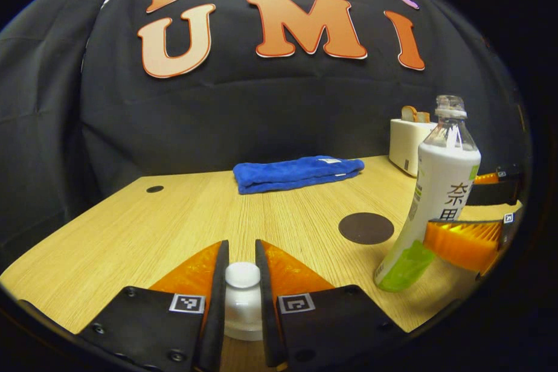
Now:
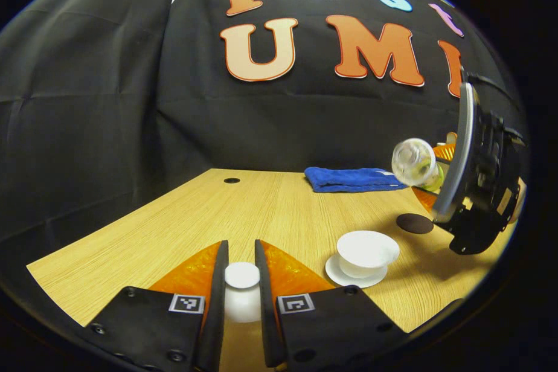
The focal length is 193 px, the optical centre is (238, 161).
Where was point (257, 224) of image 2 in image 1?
[161, 240]
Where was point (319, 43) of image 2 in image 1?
[239, 25]
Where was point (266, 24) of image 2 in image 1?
[182, 14]
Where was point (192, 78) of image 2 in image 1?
[111, 83]
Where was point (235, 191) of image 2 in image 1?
[153, 201]
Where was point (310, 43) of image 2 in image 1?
[228, 26]
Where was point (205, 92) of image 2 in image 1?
[123, 96]
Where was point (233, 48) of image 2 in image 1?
[149, 44]
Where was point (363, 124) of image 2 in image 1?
[295, 108]
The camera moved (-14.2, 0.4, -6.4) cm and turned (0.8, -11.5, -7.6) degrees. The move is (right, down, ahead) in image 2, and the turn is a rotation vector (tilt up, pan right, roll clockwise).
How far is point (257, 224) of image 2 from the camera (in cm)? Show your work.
Same point in image 1: (161, 240)
Lens distortion: too large to triangulate
Depth by eye ≈ 39.1 cm
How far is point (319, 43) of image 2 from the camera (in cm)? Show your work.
Same point in image 1: (239, 25)
Lens distortion: too large to triangulate
Depth by eye ≈ 56.6 cm
